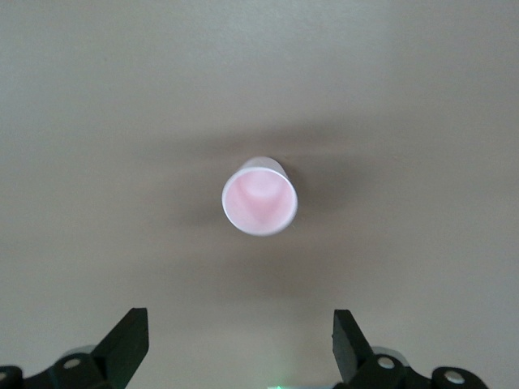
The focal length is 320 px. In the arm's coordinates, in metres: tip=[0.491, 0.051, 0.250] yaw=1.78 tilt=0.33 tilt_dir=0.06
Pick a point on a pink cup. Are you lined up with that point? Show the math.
Pink cup: pixel (258, 194)
Where the gripper would land: (263, 165)
Offset right in the picture ≈ -0.007 m
Offset up in the picture ≈ -0.036 m
Picture right, in the arm's axes = (cos(yaw), sin(yaw)) = (cos(1.78), sin(1.78)) = (-0.208, 0.978)
Picture up, in the arm's axes = (-sin(yaw), cos(yaw)) = (-0.978, -0.208)
Move = offset right · picture right + offset up · picture up = -0.007 · (-0.208, 0.978) + (-0.036) · (-0.978, -0.208) = (0.037, 0.001) m
Target = tip + move = (0.491, 0.051) + (0.037, 0.001) = (0.528, 0.052) m
Length of the move = √(0.037² + 0.001²) = 0.037 m
Lined up (within 0.02 m)? 0.037 ≥ 0.02, so no
